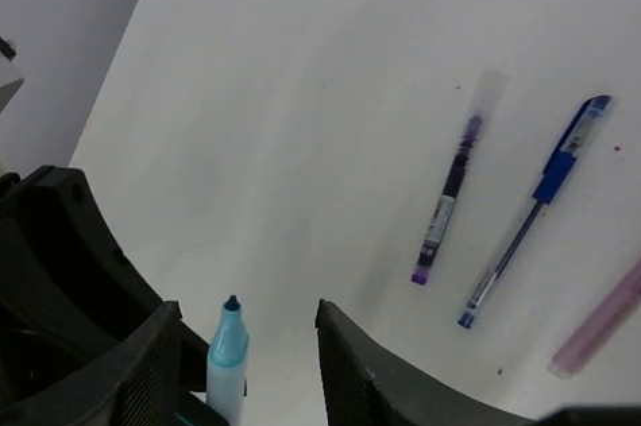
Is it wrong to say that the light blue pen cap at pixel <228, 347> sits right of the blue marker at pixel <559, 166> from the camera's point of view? Yes.
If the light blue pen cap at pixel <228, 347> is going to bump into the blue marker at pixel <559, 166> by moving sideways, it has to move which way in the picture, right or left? Right.
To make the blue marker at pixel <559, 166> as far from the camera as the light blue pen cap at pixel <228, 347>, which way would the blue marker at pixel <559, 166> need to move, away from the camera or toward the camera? Toward the camera.
